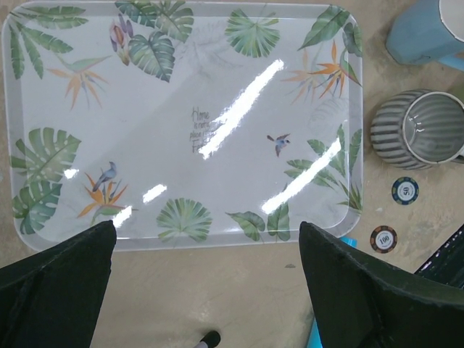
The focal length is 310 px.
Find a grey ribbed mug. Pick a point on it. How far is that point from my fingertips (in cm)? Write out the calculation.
Where the fingertips would meet: pixel (207, 228), depth ≈ 14.8 cm
Grey ribbed mug: pixel (420, 130), depth ≈ 42.6 cm
Ahead = object depth - fingertip depth = 42.6 - 14.8 = 27.8 cm
Right of the fingertips ≈ 28.0 cm
Down from the fingertips ≈ -8.9 cm
Distance = √(ahead² + right² + down²) = √(27.8² + 28.0² + (-8.9)²) = 40.4 cm
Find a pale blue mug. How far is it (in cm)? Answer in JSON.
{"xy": [441, 27], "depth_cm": 32.1}
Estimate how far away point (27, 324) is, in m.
0.080
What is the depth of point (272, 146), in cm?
41.4
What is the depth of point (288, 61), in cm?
41.1
